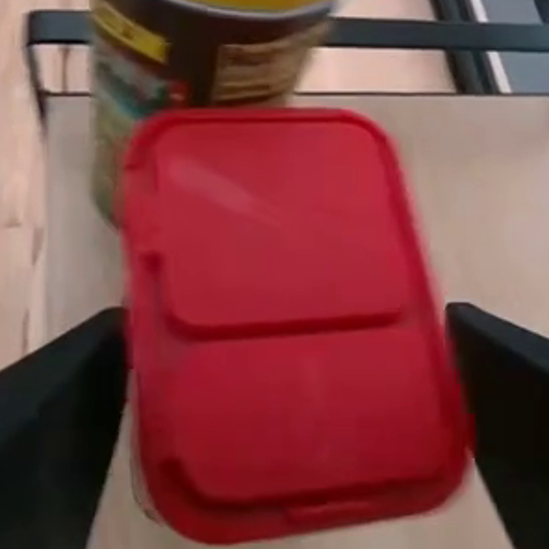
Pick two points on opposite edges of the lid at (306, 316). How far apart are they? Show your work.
Actual size ≈ 4.6 cm
Edges: (128, 332), (436, 306)
Size in pixels = √((436 − 128)² + (332 − 306)²) = 309 px
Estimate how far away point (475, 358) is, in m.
0.094
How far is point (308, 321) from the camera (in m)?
0.087
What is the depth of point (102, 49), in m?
0.110
